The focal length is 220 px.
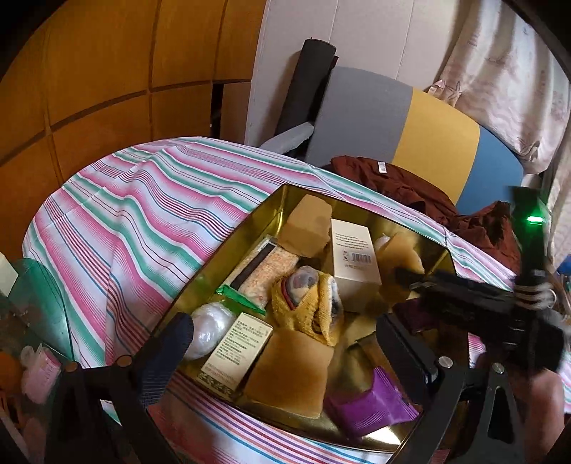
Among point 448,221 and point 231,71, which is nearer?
point 448,221

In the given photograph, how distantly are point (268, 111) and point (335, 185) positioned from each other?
3.452ft

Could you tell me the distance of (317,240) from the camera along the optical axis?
23.9 cm

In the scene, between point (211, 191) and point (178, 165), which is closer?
point (211, 191)

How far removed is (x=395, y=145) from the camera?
78.0 centimetres

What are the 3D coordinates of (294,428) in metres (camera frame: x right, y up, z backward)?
(0.010, -0.151, -0.139)

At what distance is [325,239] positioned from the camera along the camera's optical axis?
0.776 ft

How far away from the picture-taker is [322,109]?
830mm

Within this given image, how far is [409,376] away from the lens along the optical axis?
67 millimetres

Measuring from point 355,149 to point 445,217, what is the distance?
50.4cm

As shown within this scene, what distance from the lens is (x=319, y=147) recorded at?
0.913 meters

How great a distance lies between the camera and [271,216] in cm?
30.3

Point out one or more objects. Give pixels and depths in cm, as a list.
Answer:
- purple packet [371, 403]: 12.0 cm
- striped cloth [136, 221]: 25.6 cm
- gold tin tray [264, 211]: 27.6 cm
- white wrapped ball [211, 330]: 15.7 cm
- yellow towel roll [314, 303]: 17.5 cm
- dark red garment [410, 186]: 78.6 cm

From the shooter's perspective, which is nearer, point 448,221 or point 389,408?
point 389,408

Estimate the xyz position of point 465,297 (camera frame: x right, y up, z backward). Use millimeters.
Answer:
(120, -32, -104)

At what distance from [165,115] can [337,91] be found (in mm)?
735

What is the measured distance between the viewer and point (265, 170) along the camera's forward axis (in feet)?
1.448

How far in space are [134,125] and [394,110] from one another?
1.023 meters
